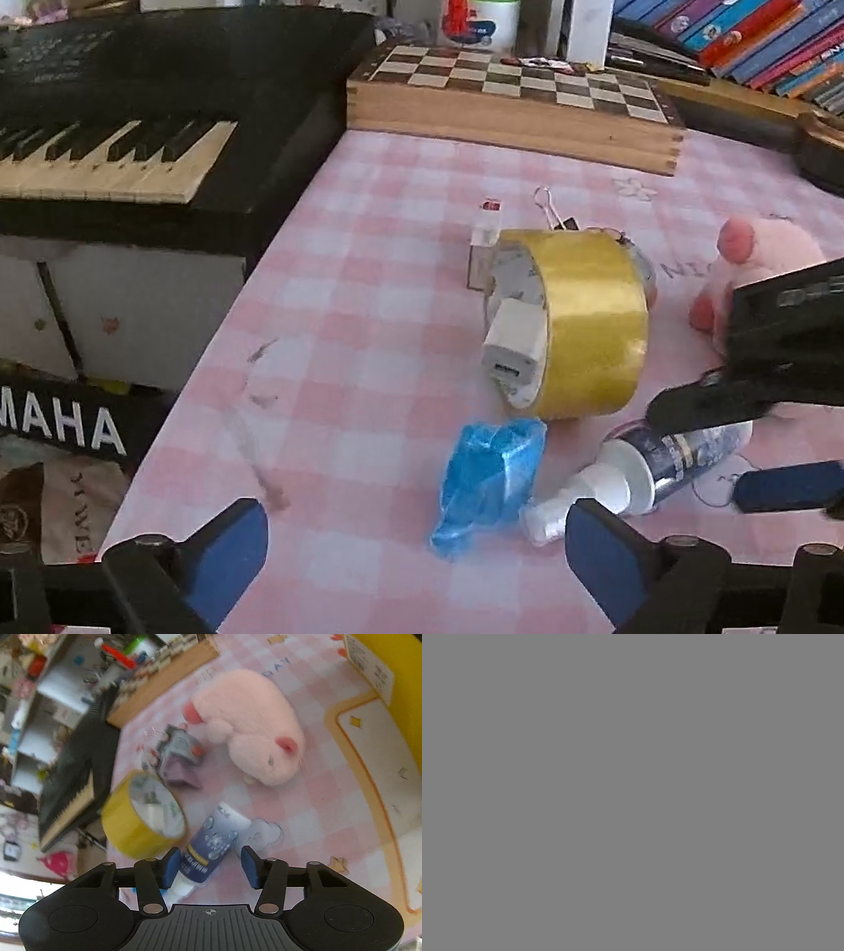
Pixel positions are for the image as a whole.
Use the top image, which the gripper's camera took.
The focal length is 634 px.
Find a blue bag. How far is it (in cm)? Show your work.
Pixel: (485, 473)
Edge pixels: (443, 474), (529, 499)
Span in pixels = sqrt((529 - 443)^2 + (499 - 474)^2) = 90 px
Actual span: about 3.5 cm
Depth = focal length * actual span / span in pixels = 634 * 3.5 / 90 = 24.7 cm
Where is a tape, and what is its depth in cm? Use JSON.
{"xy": [569, 322], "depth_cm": 23.3}
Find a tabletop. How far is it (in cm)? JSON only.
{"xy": [350, 339], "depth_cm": 32.7}
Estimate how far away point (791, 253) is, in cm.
28.1
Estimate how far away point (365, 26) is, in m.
0.587
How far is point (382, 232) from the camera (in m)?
0.404
